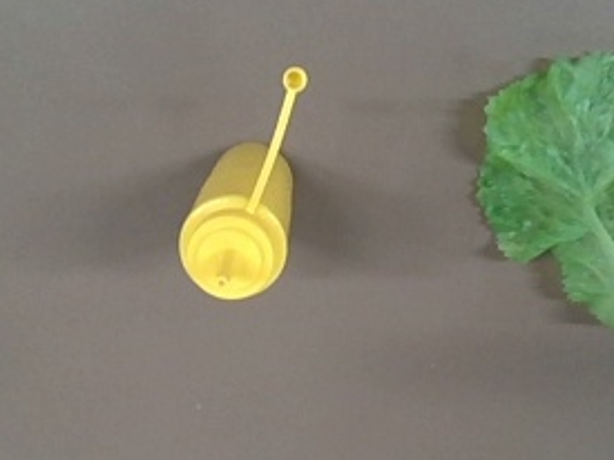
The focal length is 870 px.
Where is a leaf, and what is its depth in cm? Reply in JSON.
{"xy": [581, 137], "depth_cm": 47.3}
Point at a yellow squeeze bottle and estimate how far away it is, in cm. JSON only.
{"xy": [240, 222], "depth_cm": 36.4}
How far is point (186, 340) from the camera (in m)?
0.548
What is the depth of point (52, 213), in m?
0.520
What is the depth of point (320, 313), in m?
0.538
